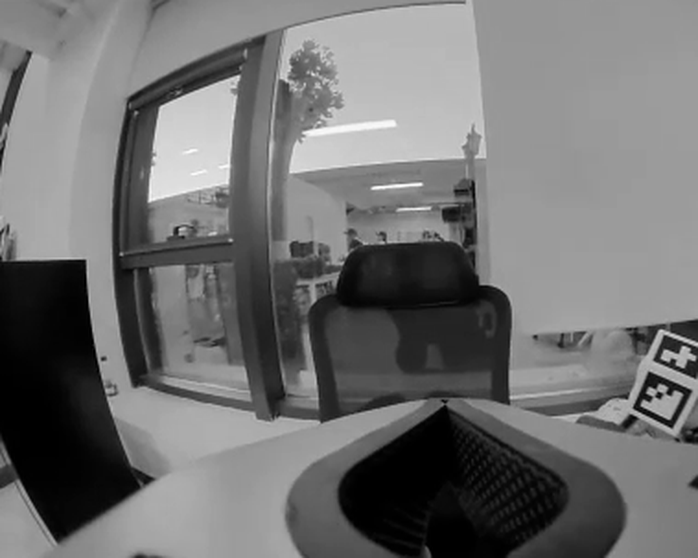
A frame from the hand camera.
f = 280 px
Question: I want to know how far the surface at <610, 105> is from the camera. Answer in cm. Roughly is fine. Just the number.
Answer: 53

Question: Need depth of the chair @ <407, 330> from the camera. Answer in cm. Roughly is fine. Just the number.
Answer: 68

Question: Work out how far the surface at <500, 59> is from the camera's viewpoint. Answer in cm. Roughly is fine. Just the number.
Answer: 66

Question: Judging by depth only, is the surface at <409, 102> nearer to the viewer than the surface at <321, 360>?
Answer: no

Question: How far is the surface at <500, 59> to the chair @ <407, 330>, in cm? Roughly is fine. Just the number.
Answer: 90

